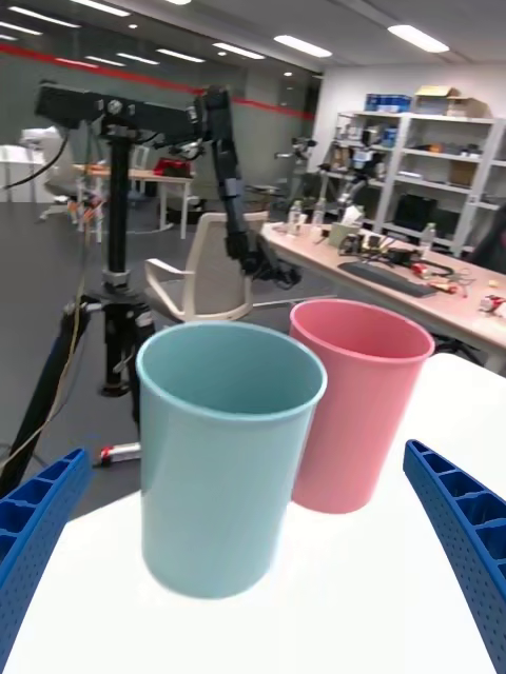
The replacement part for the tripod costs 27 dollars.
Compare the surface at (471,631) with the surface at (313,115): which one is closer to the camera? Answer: the surface at (471,631)
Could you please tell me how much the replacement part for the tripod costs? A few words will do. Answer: 27 dollars
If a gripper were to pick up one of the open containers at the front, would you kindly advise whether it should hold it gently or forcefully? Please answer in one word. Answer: Gently
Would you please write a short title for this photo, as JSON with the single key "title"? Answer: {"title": "Robot Workspace in an Office Lab"}
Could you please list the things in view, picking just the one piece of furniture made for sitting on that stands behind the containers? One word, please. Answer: Chair
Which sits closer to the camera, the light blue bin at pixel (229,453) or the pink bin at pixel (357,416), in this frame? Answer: Pretty sure it's the light blue bin.
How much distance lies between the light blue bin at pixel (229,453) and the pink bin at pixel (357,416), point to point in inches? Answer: Roughly 7 in in a straight line.
